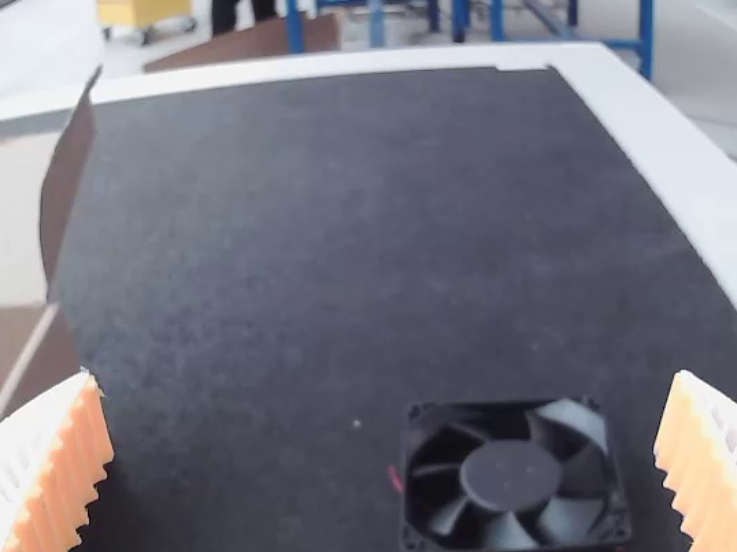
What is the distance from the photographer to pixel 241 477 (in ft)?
1.01

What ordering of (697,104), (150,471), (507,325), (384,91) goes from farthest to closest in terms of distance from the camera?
(697,104) > (384,91) > (507,325) > (150,471)

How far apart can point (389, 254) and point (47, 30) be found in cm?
339.9

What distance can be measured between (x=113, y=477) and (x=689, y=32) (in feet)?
10.54

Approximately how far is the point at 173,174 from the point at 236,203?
0.233 feet

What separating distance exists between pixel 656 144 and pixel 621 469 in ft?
0.98

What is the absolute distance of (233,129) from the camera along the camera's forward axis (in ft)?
1.85

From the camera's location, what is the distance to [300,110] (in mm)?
582

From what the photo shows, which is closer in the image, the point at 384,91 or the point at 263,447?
the point at 263,447

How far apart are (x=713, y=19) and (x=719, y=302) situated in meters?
3.28

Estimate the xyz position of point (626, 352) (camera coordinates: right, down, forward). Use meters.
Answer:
(0.124, 0.037, 0.345)

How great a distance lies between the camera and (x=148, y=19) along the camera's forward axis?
2784mm

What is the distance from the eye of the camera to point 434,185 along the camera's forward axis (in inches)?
18.52

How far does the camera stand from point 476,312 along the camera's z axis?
37.5 centimetres

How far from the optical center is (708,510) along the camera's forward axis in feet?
0.34

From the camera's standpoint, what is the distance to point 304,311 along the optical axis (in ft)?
1.26

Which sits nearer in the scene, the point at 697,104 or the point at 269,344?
the point at 269,344

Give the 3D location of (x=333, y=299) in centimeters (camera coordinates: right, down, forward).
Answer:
(-1.8, 1.2, 39.1)

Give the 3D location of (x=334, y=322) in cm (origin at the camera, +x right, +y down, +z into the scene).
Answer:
(-1.7, 2.3, 37.7)

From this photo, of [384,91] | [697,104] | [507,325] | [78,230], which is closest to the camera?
[507,325]

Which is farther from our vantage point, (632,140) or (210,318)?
(632,140)

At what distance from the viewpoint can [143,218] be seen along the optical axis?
1.532ft

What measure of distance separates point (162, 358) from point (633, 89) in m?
0.44
